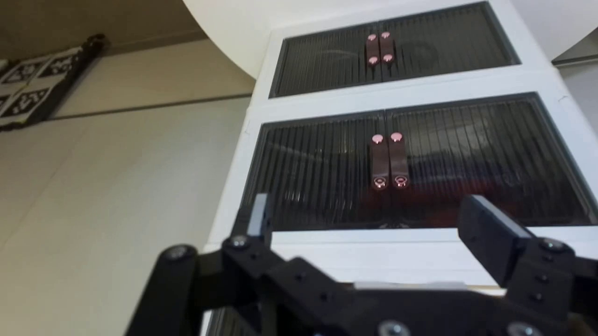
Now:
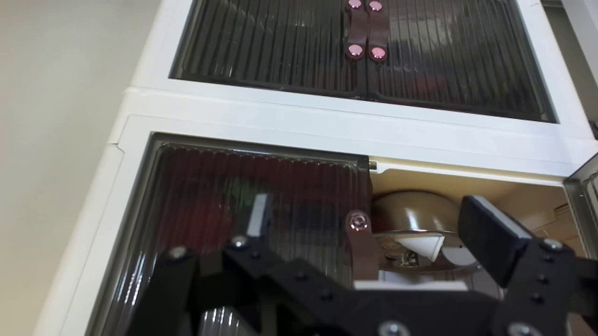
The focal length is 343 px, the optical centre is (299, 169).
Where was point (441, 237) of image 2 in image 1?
out of view
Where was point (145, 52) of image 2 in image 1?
[219, 213]
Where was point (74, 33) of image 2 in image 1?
[188, 182]
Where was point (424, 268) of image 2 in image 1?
out of view
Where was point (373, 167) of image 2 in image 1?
hidden
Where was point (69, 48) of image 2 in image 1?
[185, 194]
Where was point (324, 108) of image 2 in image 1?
[354, 240]
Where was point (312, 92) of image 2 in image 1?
[344, 226]
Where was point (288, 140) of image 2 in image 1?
hidden
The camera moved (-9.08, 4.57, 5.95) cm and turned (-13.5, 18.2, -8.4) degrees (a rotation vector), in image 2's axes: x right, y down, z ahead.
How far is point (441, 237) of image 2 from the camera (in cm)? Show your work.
In image 1: out of view, so can't triangulate
Depth by eye ~ 38.2 cm
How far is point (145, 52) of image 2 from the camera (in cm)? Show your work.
In image 1: (219, 213)
Lens distortion: small
Without the rotation = (219, 213) rotated by (13.5, -18.2, 8.4) degrees = (90, 109)
Disparity in y = 109 - 52 = 57 px
Pixels from centre = 109 - 169 = -60 px
Depth = (focal length * move down - pixels from centre * move ahead) / disparity = (343 * 4.57 - (-60) * 5.95) / 57 = (1567.51 - (-357)) / 57 = 1924.51 / 57 = 33.8 cm
